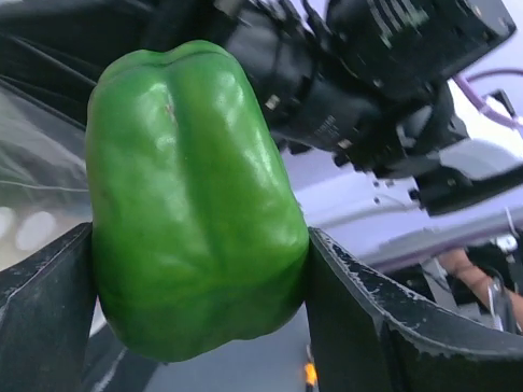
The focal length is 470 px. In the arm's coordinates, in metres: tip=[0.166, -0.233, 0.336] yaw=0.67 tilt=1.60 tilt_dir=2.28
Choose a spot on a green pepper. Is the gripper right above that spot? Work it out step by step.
Green pepper: at (198, 220)
Spot straight below the gripper: left of the picture
Gap right in the picture ≈ -0.019 m (as if seen from straight overhead; perspective puts the point's pixel right of the landing spot)
Gap up in the picture ≈ -0.012 m
Picture right, in the arm's axes = (cos(yaw), sin(yaw)) = (cos(0.67), sin(0.67)) = (0.784, 0.621)
Picture up, in the arm's axes = (-sin(yaw), cos(yaw)) = (-0.621, 0.784)
Move = gap right × picture right + gap up × picture up = -0.019 × (0.784, 0.621) + (-0.012) × (-0.621, 0.784) = (-0.007, -0.021) m
Target = tip + move = (0.166, -0.233) + (-0.007, -0.021) = (0.159, -0.254) m
Distance to move = √((-0.007)² + (-0.021)²) = 0.022 m
Lined up (within 0.02 m)? 0.022 ≥ 0.02, so no
